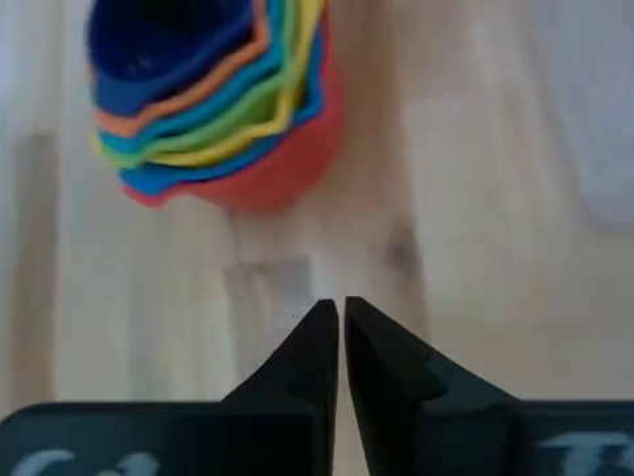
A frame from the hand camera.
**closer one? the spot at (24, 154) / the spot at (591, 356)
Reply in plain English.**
The spot at (591, 356) is nearer.

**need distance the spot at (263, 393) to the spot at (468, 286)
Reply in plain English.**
Estimated: 12.1 centimetres.

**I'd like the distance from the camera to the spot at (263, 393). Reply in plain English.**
6.0 centimetres from the camera.

